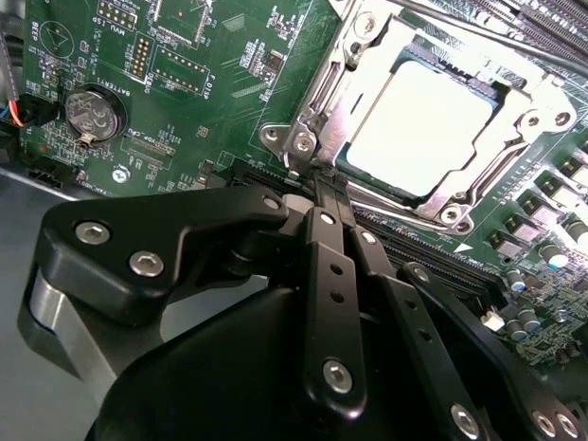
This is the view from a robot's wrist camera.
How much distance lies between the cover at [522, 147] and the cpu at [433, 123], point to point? 1.5 inches.
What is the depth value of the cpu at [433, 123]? 5.3 inches.
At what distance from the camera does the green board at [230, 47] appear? 5.2 inches.
